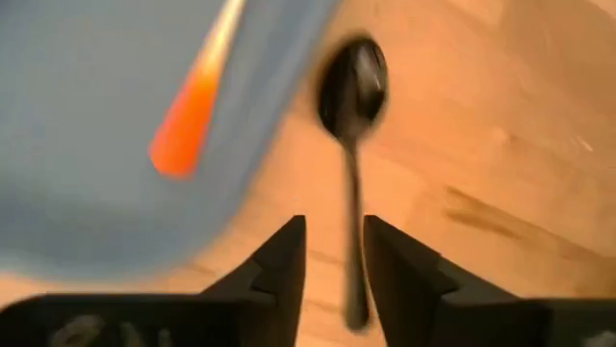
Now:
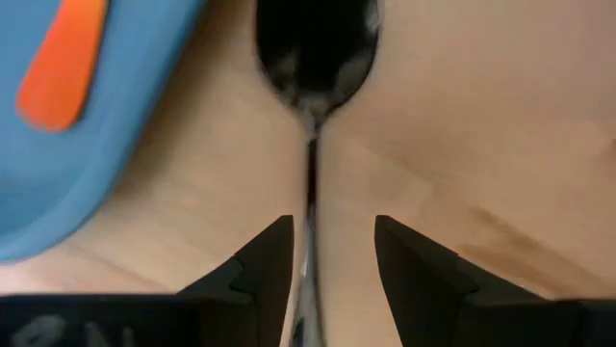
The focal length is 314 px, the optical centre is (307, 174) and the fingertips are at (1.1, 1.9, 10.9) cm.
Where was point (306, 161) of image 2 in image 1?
[349, 172]
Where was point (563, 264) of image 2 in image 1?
[500, 214]
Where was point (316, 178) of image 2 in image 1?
[358, 183]
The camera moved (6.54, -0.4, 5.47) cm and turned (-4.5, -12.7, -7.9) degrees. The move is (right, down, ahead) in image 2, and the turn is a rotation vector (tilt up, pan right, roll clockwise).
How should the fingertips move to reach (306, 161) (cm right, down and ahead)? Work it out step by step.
In image 1: (349, 172)
Lens distortion: small
Corrected for the turn = (349, 172) rotated by (4.5, 12.7, 7.9) degrees = (425, 158)
Shift in x = 425 - 306 = 119 px
Pixels from centre = 425 - 307 = 118 px
Depth = (focal length * move right - pixels from centre * move ahead) / shift = (314 * 6.54 - 118 * 5.47) / 119 = (2053.56 - 645.46) / 119 = 1408.1 / 119 = 11.8 cm
Right of the camera = (x - centre x) * depth / focal length = (306 - 307) * 11.8 / 314 = 0.0 cm
Down from the camera = (y - centre y) * depth / focal length = (161 - 174) * 11.8 / 314 = -0.5 cm
Offset = (right, down, depth) - fingertips = (0.0, -0.5, 11.8) - (1.1, 1.9, 10.9) = (-1.1, -2.4, 0.9) cm
Would the fingertips close on that exact spot? no
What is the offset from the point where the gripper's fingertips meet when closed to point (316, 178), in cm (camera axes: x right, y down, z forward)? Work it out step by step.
In image 1: (358, 183)
Lens distortion: small
Corrected for the turn = (358, 183) rotated by (4.5, 12.7, 7.9) degrees = (433, 170)
Shift in x = 433 - 316 = 117 px
Pixels from centre = 433 - 307 = 126 px
Depth = (focal length * move right - pixels from centre * move ahead) / shift = (314 * 6.54 - 126 * 5.47) / 117 = (2053.56 - 689.22) / 117 = 1364.34 / 117 = 11.7 cm
Right of the camera = (x - centre x) * depth / focal length = (316 - 307) * 11.7 / 314 = 0.3 cm
Down from the camera = (y - centre y) * depth / focal length = (178 - 174) * 11.7 / 314 = 0.1 cm
Offset = (right, down, depth) - fingertips = (0.3, 0.1, 11.7) - (1.1, 1.9, 10.9) = (-0.8, -1.8, 0.8) cm
Would the fingertips close on that exact spot? maybe
